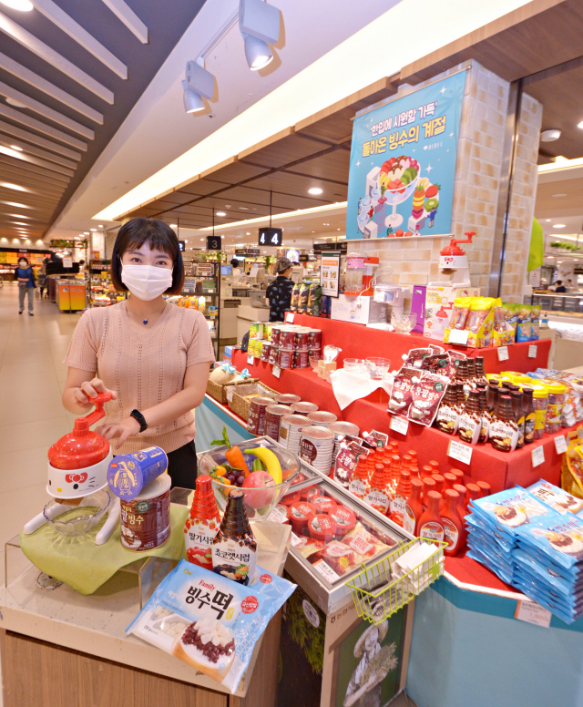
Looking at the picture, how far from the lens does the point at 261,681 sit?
4.11ft

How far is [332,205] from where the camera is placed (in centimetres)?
1016

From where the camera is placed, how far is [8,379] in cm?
616

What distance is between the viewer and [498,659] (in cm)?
151

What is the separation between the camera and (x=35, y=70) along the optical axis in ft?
13.6

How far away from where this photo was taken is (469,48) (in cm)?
239

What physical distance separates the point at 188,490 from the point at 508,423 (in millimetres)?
1371

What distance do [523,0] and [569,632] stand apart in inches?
132

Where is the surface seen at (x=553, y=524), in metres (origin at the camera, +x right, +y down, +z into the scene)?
(1.03, 0.67, 1.54)

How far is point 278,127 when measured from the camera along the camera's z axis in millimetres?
4922

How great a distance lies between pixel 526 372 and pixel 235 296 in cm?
822

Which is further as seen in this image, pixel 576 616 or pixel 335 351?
pixel 335 351

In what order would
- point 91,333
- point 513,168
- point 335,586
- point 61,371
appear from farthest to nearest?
point 61,371, point 513,168, point 91,333, point 335,586

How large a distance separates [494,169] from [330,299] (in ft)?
4.83

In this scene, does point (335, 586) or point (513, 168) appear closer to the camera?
point (335, 586)

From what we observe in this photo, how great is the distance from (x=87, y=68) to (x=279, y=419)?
13.4 ft

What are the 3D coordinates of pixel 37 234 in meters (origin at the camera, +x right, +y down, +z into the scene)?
(-17.43, -8.17, 26.94)

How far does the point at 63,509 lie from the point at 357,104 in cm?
344

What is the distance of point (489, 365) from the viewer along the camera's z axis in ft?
7.41

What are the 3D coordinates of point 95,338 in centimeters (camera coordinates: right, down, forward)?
(-81, -6, 161)

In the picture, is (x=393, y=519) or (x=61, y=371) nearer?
(x=393, y=519)

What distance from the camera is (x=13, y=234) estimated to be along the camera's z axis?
29.1 meters

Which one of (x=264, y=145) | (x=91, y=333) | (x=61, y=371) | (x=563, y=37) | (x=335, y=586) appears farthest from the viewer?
(x=61, y=371)
